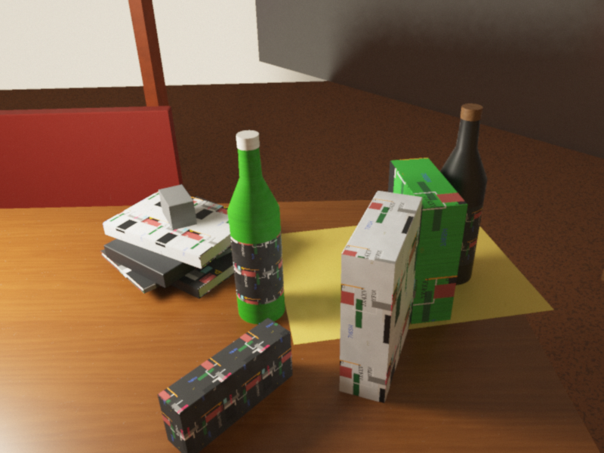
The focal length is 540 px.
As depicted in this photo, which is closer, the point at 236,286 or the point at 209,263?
the point at 236,286

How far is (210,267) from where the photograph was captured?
0.948m

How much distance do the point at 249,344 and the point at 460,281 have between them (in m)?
0.411

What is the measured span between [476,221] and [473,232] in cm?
2.0

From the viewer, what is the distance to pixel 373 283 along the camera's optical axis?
61.5cm

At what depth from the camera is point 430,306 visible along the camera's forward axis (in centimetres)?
82.2

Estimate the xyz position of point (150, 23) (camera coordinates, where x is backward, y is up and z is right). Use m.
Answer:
(-2.215, 0.835, -0.623)

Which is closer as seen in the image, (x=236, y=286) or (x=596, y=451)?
(x=596, y=451)

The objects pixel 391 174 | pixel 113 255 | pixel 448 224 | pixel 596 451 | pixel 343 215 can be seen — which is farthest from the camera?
pixel 343 215

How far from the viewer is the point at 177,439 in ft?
2.091

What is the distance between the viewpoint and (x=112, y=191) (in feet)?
7.230

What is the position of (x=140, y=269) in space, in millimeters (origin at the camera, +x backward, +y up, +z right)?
(-908, -72, -274)

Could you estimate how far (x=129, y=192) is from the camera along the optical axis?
2206 mm

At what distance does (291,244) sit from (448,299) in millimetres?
340

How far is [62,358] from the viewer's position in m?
0.792

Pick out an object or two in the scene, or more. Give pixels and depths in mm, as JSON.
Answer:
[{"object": "bottle", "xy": [255, 238], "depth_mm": 764}, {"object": "book", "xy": [170, 242], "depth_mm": 908}, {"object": "box", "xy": [377, 294], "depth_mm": 620}]

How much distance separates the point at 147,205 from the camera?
40.36 inches

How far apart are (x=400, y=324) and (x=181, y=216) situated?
1.409ft
